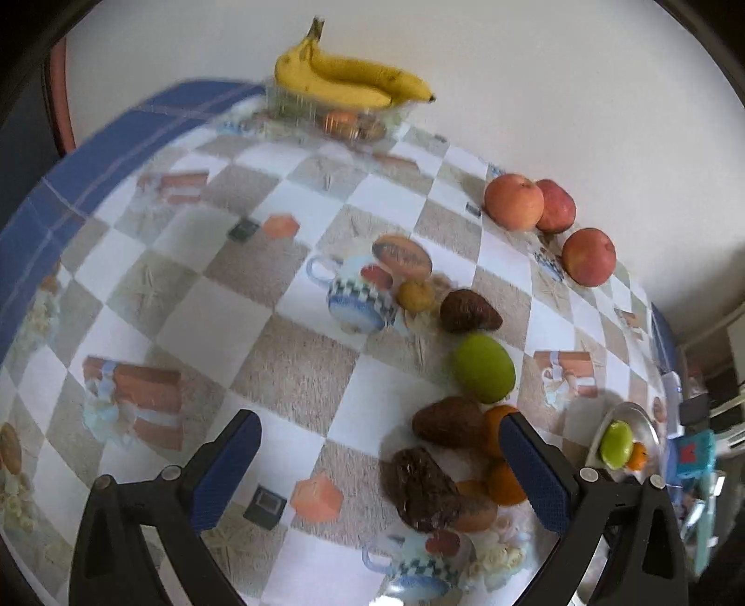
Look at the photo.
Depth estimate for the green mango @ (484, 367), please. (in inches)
About 7 inches from the camera.
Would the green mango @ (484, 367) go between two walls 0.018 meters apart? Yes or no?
No
